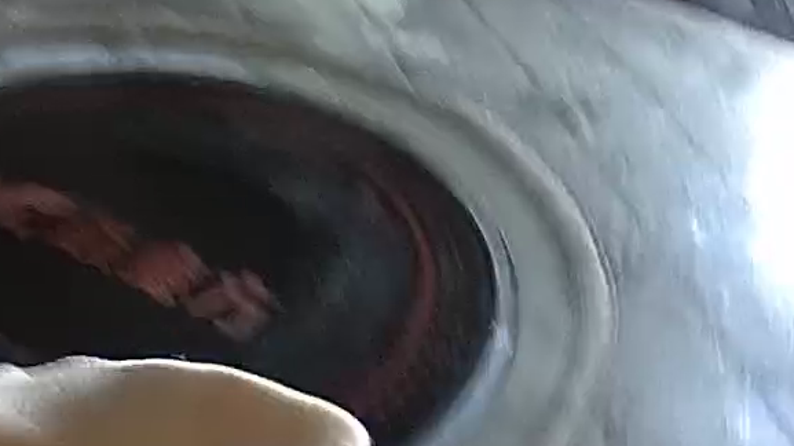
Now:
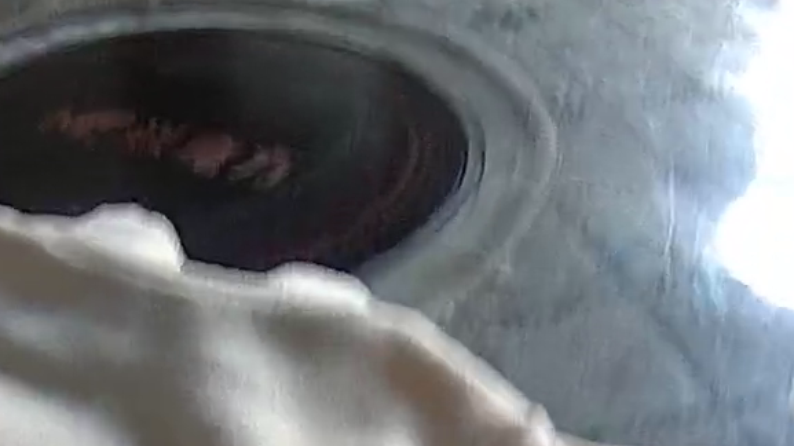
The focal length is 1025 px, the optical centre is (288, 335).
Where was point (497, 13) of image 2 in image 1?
[544, 99]
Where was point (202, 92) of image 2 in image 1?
[171, 175]
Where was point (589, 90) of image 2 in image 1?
[650, 229]
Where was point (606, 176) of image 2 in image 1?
[665, 371]
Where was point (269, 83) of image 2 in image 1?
[255, 170]
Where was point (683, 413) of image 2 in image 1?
out of view
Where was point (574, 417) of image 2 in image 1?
out of view
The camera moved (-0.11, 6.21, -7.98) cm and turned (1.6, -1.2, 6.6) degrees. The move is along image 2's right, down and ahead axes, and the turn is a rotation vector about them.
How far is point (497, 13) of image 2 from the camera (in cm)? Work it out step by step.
Same point in image 1: (544, 99)
Lens distortion: too large to triangulate
Depth ≈ 47.5 cm
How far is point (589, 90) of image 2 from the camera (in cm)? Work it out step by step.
Same point in image 1: (650, 229)
Lens distortion: too large to triangulate
Depth ≈ 40.7 cm
